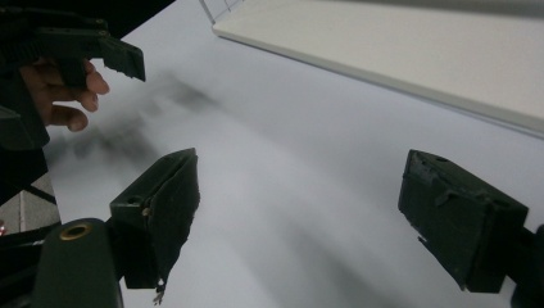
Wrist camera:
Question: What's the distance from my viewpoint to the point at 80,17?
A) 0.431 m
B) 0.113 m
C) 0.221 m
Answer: C)

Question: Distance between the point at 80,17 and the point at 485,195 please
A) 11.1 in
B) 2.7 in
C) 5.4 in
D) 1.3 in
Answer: A)

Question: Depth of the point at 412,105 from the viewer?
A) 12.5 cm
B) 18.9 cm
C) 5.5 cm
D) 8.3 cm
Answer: B)

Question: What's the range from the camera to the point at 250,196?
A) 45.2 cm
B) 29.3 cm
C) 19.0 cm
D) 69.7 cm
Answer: C)

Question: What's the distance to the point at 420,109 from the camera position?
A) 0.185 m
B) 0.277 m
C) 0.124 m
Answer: A)

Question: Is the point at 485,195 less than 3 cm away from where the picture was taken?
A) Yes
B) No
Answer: B)

